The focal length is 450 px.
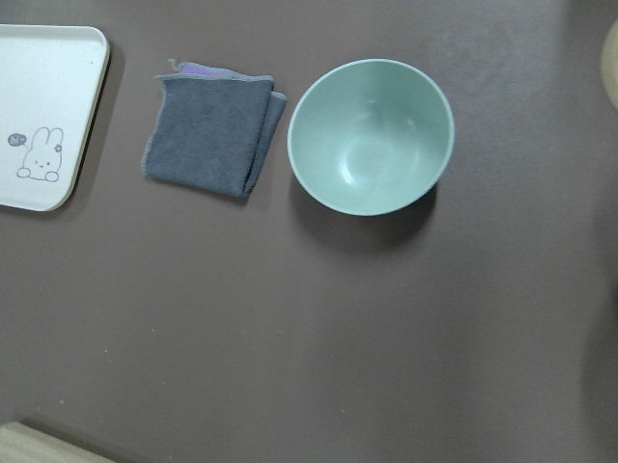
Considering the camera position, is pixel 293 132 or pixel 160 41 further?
pixel 160 41

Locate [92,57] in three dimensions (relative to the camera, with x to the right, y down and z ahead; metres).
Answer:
(-0.256, -0.203, 0.523)

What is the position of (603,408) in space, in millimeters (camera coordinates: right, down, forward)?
(220, 134, 332)

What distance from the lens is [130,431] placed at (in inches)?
16.60

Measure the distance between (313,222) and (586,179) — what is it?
0.763 feet

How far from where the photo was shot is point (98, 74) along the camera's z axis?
0.511m

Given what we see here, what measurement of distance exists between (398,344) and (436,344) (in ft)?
0.103

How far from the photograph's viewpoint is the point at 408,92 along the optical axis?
0.381 m

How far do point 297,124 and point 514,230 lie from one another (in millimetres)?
203

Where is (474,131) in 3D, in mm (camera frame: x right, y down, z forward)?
(146, -88, 397)

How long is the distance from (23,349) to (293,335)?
11.67 inches

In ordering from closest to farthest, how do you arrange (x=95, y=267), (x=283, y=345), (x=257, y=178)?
(x=283, y=345)
(x=257, y=178)
(x=95, y=267)

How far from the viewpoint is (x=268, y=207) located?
1.417 feet

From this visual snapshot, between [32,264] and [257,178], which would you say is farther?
[32,264]

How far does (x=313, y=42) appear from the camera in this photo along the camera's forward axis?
17.92 inches

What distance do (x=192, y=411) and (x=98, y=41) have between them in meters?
0.429

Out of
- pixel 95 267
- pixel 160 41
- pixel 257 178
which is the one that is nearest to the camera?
pixel 257 178

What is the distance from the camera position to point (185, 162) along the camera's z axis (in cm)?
45.2

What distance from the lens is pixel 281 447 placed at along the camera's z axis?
0.384 meters

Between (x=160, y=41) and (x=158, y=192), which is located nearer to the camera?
(x=158, y=192)

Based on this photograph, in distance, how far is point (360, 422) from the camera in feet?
1.222

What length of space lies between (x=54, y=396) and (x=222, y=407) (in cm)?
18.4

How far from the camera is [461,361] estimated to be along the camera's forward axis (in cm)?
36.3
